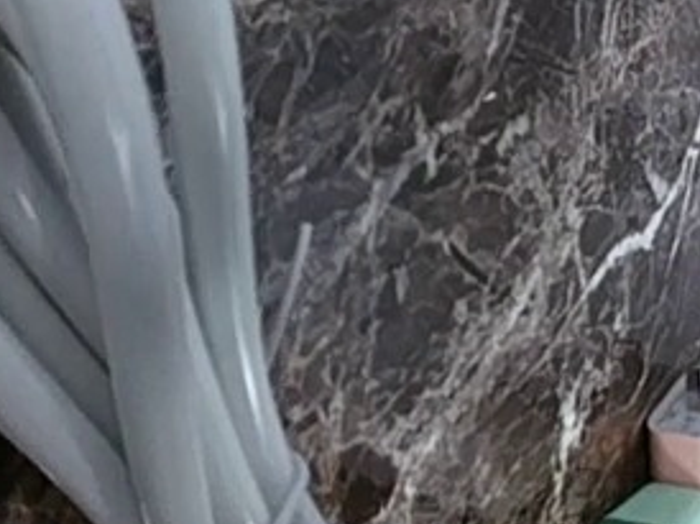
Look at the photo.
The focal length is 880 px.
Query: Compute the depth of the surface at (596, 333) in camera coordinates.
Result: Close to 22.2 cm.
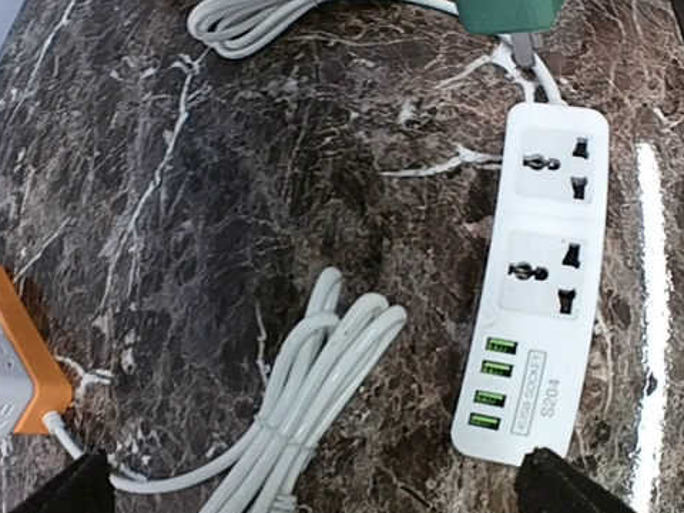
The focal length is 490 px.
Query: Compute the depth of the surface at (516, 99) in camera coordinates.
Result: Close to 24.5 cm.
